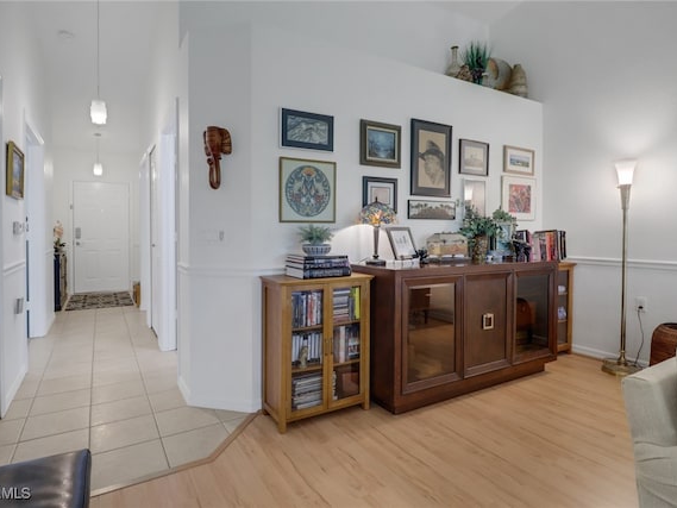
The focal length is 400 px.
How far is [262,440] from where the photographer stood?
216 centimetres

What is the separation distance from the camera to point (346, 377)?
8.21ft

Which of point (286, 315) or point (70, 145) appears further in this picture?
point (70, 145)

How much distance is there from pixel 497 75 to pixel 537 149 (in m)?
0.82

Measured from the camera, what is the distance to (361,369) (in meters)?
2.52

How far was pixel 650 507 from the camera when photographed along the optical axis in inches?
48.0

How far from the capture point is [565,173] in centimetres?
383

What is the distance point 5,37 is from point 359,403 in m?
3.33

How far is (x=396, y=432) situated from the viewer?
2.25 m

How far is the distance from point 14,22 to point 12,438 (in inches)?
112

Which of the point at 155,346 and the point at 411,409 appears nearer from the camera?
the point at 411,409

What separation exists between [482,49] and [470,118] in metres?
1.26

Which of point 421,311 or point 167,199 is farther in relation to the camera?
point 167,199

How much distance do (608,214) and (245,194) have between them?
3098mm

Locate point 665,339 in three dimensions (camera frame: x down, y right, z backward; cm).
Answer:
(60, 229, -286)

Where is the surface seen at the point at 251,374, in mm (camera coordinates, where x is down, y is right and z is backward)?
(758, -550, -2513)

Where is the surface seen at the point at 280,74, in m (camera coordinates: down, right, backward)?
(-1.15, -0.38, -2.56)

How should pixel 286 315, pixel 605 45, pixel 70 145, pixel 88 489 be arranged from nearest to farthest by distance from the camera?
pixel 88 489 → pixel 286 315 → pixel 605 45 → pixel 70 145

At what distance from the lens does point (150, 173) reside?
4379mm

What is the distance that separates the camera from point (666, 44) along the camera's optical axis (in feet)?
10.2

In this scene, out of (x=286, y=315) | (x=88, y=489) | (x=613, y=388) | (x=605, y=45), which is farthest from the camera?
(x=605, y=45)

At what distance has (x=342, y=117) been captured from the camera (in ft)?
9.24

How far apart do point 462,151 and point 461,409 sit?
207 centimetres
